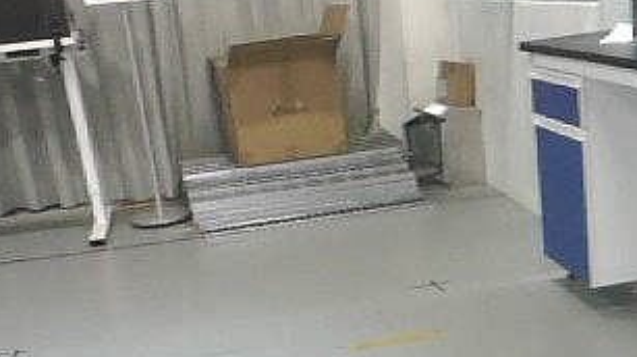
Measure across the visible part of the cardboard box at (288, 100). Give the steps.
Actual size ≈ 54.1 cm
Opposite edges: (280, 37), (297, 159)
Size in the image = √((297 - 280)² + (159 - 37)²) = 123 px
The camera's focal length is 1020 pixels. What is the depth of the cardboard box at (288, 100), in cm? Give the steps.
Depth = focal length · actual size / size in the image = 1020 · 54.1 / 123 = 448.6 cm
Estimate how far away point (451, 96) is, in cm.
475.3
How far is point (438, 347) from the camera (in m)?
2.821
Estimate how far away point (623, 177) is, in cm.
283.6
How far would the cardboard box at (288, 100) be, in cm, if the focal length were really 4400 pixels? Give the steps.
Depth = focal length · actual size / size in the image = 4400 · 54.1 / 123 = 1935.3 cm
